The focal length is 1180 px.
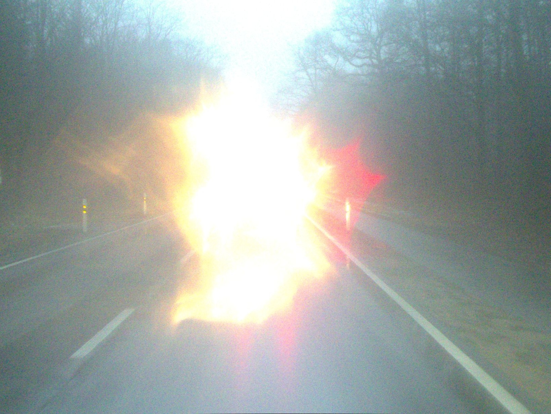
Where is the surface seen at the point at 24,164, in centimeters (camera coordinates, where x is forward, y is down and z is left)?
(6113, -217, 1298)

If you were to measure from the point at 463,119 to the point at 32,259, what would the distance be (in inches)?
1419

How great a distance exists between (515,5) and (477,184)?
1397 cm

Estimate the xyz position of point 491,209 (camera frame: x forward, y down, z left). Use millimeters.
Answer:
(43890, 102, -8061)

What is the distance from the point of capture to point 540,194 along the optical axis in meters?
35.6

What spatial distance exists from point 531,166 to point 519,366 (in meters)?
26.1

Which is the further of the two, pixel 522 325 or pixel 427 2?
pixel 427 2

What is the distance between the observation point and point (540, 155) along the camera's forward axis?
35.3 meters

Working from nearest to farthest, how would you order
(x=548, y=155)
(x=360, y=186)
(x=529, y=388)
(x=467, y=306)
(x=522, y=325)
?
1. (x=529, y=388)
2. (x=522, y=325)
3. (x=467, y=306)
4. (x=548, y=155)
5. (x=360, y=186)

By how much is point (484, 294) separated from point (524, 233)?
1819 centimetres

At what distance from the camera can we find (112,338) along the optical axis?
38.6ft

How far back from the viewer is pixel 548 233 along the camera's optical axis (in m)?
34.7

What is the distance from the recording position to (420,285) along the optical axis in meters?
18.8

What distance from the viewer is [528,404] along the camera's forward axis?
8112 mm

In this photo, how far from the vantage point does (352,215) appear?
37.7 meters

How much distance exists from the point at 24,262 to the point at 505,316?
38.3 feet

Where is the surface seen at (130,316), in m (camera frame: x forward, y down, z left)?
(13.21, 1.21, 1.63)

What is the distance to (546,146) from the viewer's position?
1413 inches

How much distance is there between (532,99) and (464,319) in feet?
74.3

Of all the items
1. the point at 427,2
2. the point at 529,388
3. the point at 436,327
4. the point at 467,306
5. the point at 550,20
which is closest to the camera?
the point at 529,388

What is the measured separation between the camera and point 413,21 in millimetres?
42433

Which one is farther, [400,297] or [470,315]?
[400,297]

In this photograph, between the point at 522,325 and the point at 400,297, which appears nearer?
the point at 522,325
